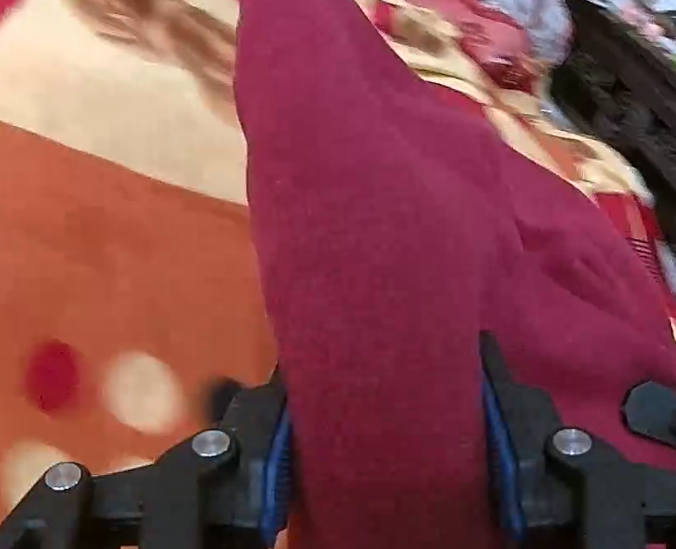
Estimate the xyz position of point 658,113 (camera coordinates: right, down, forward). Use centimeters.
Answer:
(80.1, -38.8, 103.6)

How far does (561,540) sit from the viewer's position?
0.218 ft

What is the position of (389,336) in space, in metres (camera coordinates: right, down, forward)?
(0.010, 0.012, 0.096)

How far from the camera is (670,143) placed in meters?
1.013

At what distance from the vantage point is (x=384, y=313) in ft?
0.320

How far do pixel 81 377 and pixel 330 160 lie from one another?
6.00 inches

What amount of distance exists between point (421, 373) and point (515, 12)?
1152 mm

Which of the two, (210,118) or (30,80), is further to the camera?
(210,118)

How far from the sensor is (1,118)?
8.23 inches

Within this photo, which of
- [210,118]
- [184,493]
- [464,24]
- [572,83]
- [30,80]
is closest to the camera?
[184,493]

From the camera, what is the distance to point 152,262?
23.5 cm

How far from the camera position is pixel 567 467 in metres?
0.072

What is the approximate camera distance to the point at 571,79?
49.48 inches

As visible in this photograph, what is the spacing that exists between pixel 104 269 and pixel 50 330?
4.1 cm

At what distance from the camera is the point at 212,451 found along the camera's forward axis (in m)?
0.081

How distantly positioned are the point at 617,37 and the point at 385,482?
1.438m

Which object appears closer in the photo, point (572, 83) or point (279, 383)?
point (279, 383)

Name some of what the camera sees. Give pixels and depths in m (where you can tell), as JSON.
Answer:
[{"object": "dark red fleece garment", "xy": [370, 186]}, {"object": "dark wooden cabinet", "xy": [667, 120], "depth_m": 1.014}]
